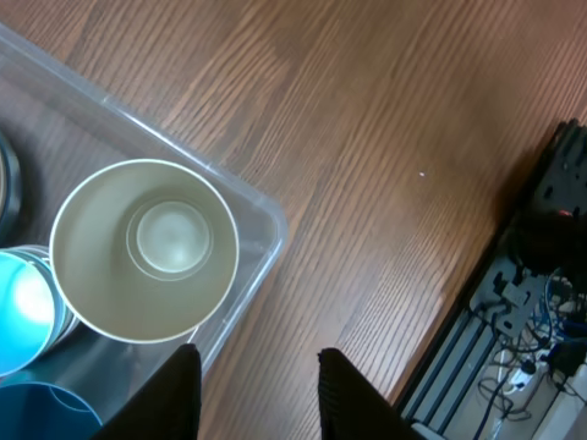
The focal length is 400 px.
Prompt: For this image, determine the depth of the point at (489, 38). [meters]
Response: About 0.467 meters from the camera.

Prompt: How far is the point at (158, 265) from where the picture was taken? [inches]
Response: I'd say 15.0 inches.

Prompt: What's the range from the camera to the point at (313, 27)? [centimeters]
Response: Roughly 42.0 centimeters from the viewpoint.

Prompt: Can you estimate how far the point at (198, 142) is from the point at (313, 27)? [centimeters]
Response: Around 17.3 centimeters.

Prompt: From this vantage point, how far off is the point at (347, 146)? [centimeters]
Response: The depth is 42.9 centimeters.

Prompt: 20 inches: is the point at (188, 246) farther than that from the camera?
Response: No.

